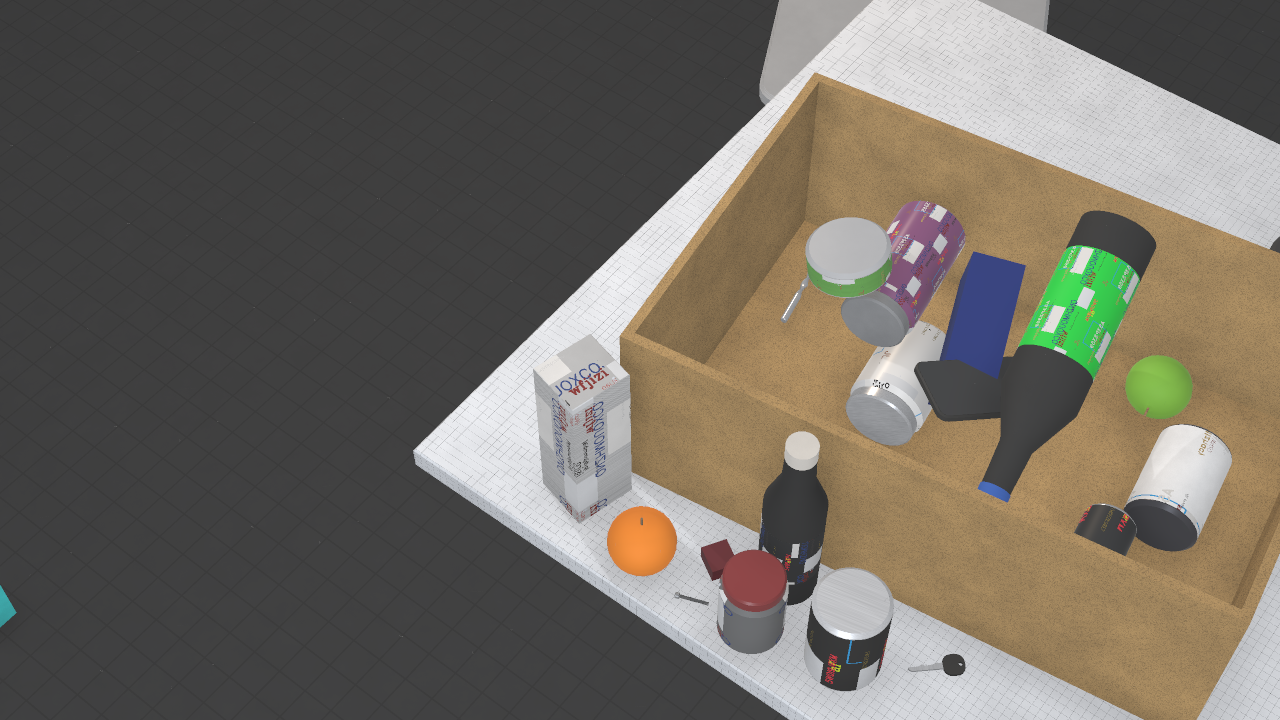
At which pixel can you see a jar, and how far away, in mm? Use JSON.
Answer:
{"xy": [911, 275], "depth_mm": 1780}

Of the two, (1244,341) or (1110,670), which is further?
(1244,341)

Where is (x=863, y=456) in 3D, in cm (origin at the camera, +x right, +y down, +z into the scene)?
(19.8, 8.5, 157.2)

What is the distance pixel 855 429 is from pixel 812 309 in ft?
0.534

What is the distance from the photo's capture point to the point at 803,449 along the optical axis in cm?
154.8

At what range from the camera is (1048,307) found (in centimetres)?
165.4

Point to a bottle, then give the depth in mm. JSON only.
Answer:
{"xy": [796, 516], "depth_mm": 1598}

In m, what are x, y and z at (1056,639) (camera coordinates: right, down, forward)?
(0.381, 0.256, 1.623)

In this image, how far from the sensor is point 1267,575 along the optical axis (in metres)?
1.483

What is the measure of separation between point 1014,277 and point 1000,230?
0.427 feet

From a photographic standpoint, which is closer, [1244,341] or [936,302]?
[1244,341]

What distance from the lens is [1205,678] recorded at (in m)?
1.544

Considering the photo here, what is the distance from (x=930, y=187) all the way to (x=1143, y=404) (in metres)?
0.313

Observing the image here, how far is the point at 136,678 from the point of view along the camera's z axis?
8.887ft

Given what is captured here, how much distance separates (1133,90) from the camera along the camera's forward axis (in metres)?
2.136

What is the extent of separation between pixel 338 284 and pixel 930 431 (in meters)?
1.594

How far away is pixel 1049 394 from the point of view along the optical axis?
63.64 inches

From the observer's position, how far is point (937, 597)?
167.7cm
